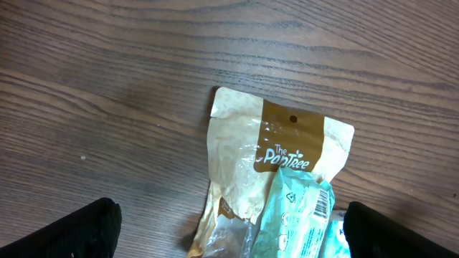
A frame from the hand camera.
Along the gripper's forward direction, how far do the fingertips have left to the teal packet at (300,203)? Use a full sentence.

Counting only the direction the gripper points, the teal packet at (300,203) is ahead of the jaw tips by 8.2 centimeters.

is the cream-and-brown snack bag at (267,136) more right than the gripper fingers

yes

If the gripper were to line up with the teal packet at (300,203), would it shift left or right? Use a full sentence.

For alignment with the teal packet at (300,203), the direction of travel is right.

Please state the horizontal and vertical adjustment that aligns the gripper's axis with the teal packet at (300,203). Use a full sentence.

The in-plane displacement from the gripper axis to the teal packet at (300,203) amounts to 6.1 centimeters right and 7.3 centimeters down.

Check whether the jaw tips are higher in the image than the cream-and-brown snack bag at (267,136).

No.

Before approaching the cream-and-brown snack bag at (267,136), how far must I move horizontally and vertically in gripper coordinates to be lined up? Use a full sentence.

To line the gripper up with the cream-and-brown snack bag at (267,136) in its own frame, it should move 3.2 centimeters right and 2.1 centimeters down.

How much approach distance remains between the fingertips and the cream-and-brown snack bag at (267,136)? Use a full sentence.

The fingertips would draw even with the cream-and-brown snack bag at (267,136) after a forward move of 10.7 centimeters.

